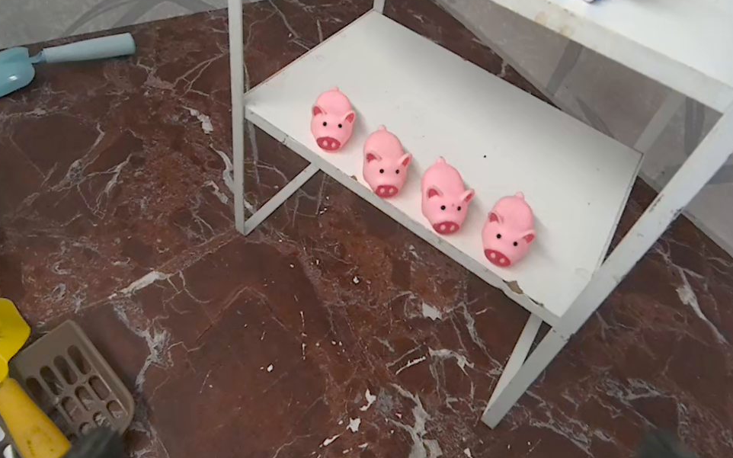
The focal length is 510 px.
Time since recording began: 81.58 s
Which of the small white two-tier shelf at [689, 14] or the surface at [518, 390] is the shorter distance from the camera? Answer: The small white two-tier shelf at [689, 14].
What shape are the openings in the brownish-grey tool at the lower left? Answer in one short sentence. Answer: The openings are elongated slots with rounded ends.
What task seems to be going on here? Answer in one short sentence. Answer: Toy pigs seem to be getting lined up on a white shelf.
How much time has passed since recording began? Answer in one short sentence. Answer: 81.58 seconds have passed since recording began.
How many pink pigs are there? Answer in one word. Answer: Four
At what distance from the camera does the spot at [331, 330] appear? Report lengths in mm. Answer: About 488 millimetres from the camera.
